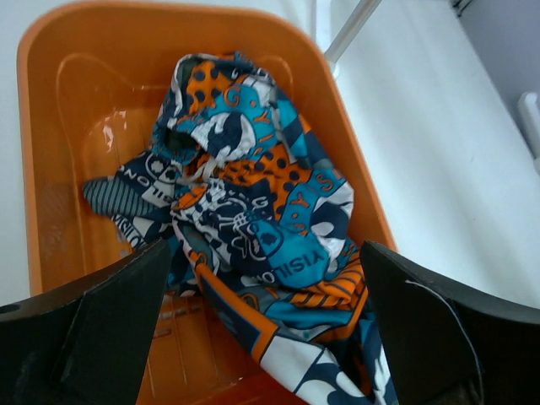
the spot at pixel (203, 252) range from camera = 12.2 in
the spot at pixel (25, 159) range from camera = 8.9 in
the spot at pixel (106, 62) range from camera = 13.1 in
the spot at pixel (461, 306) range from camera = 2.9 in
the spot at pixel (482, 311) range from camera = 2.7 in
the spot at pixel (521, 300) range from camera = 21.2 in
